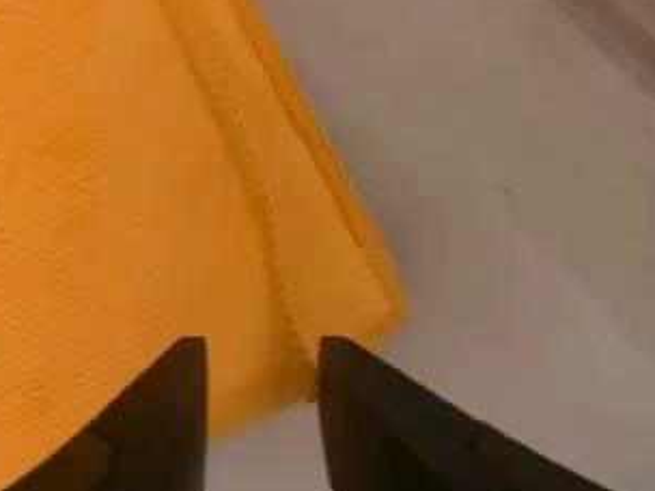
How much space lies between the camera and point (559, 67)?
6.02 inches

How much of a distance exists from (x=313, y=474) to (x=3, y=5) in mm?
124

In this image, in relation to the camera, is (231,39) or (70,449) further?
(231,39)

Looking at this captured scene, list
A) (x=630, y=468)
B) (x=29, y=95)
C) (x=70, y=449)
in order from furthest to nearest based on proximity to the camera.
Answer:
(x=630, y=468)
(x=29, y=95)
(x=70, y=449)

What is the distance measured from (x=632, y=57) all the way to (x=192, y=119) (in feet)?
0.30

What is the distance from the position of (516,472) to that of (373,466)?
0.75 inches

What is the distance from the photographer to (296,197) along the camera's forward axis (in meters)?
0.15

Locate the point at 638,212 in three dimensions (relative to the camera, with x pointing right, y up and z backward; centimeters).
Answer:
(6.4, 0.7, -15.8)

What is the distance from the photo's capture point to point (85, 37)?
0.463 ft

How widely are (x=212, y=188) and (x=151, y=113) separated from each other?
21 mm

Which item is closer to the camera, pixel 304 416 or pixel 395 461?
pixel 395 461

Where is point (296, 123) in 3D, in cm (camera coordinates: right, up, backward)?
(-0.7, 2.6, -14.7)

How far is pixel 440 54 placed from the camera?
0.15 meters

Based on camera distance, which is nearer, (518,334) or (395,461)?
(395,461)

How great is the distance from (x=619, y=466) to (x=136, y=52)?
0.454 ft

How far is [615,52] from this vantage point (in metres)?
0.15

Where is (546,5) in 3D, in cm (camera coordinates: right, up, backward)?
(4.4, 4.9, -15.1)

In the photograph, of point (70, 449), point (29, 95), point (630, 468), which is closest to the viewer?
point (70, 449)

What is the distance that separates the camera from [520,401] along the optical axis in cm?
16.1

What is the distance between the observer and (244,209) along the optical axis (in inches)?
5.86

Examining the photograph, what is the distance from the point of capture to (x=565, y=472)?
70mm

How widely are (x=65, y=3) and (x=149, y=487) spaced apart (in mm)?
115

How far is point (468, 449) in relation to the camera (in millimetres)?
73
